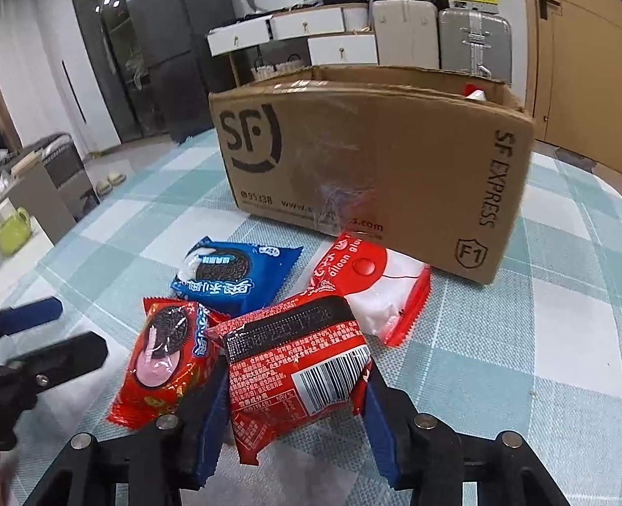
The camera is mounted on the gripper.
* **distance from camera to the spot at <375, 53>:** 126.6 cm
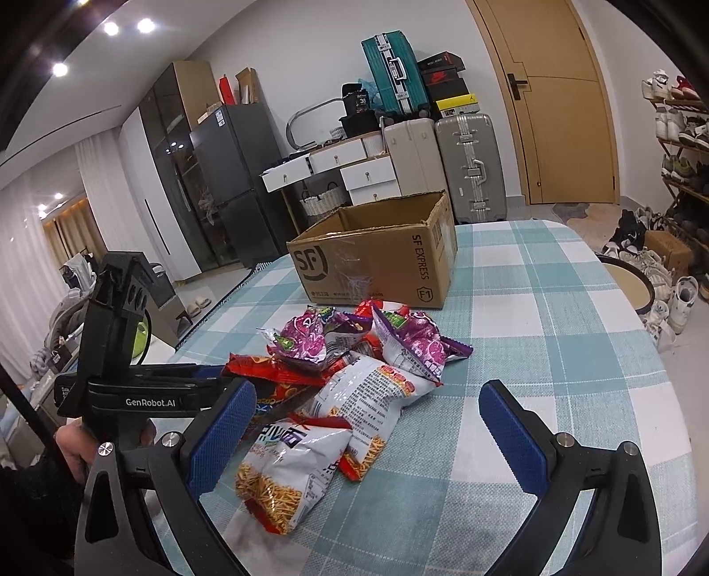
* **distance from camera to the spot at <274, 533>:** 11.1 cm
